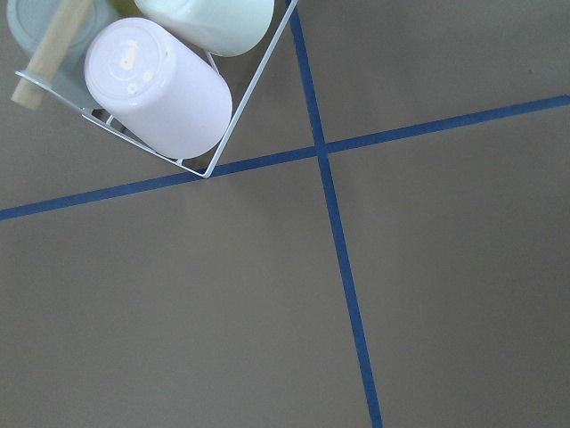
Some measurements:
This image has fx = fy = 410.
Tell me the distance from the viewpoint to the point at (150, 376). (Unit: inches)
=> 15 in.
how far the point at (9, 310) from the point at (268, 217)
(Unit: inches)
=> 10 in.
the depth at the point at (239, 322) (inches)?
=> 15 in.
